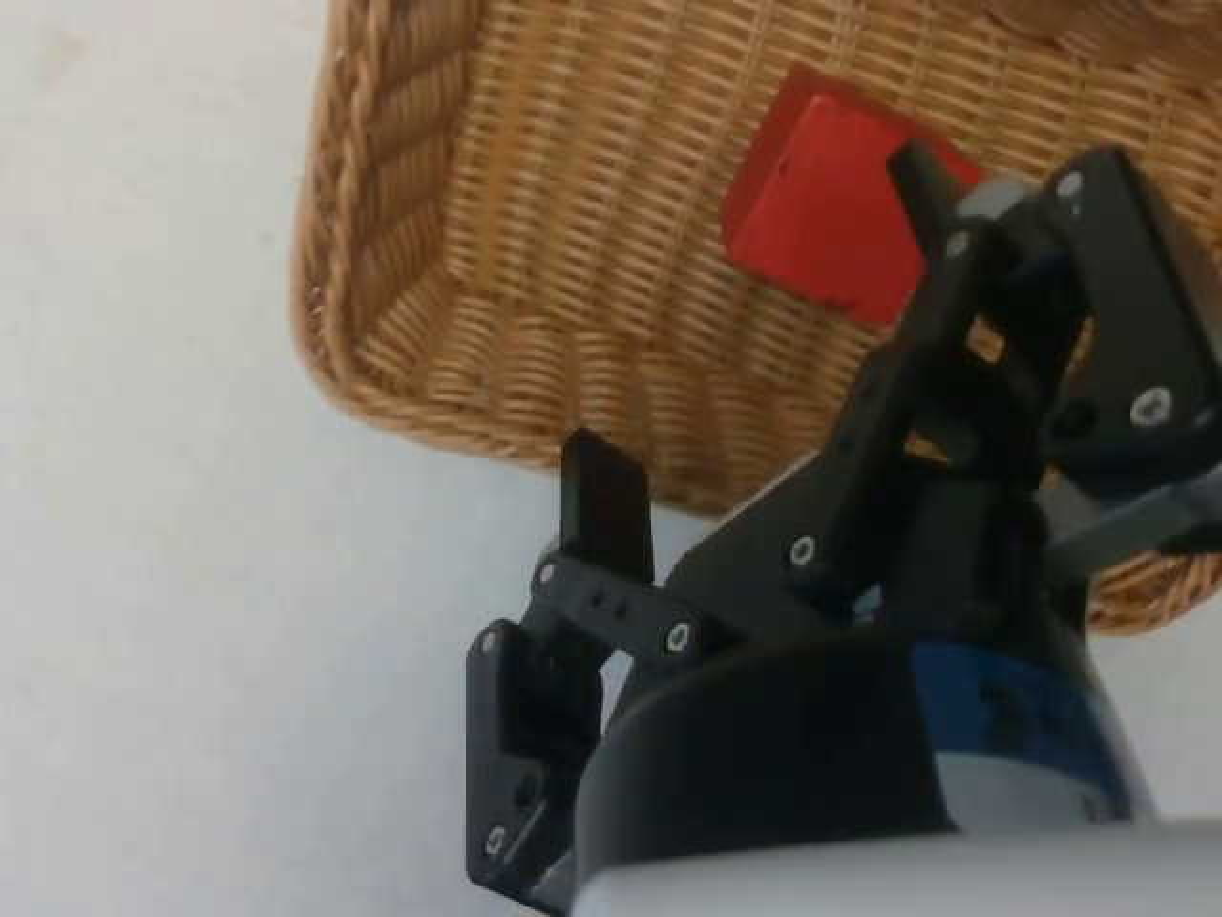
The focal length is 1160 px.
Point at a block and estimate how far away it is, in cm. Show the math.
Pixel: (831, 201)
Edges: (794, 295), (893, 110)
Apparent size = √((893 - 794)² + (295 - 110)²) = 210 px
True size ≈ 5.5 cm
Distance from the camera = focal length × true size / apparent size = 1160 × 5.5 / 210 = 30.4 cm
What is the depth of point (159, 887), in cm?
53.7
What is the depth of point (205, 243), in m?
0.38
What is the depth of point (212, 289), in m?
0.39
